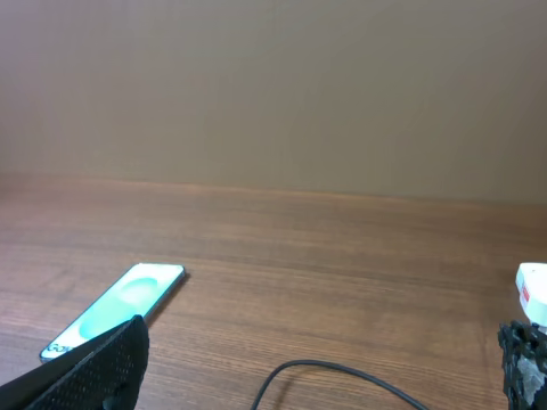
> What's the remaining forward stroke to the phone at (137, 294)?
Something like 24.6 cm.
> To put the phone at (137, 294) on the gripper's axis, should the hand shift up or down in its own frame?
Move the gripper down.
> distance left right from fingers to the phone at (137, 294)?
My estimate is 20.5 cm to the left.
